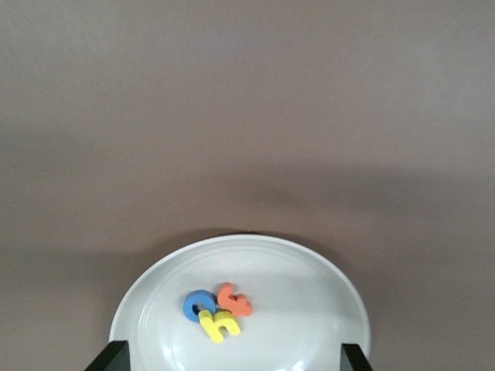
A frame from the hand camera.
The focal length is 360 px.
* **the beige plate at column 326, row 369 horizontal offset from tool tip (centimetres; count right as positive):** +6.7
* **up-down alignment to the beige plate at column 326, row 369, tool frame (centimetres; use signs: + is up):** -8.4
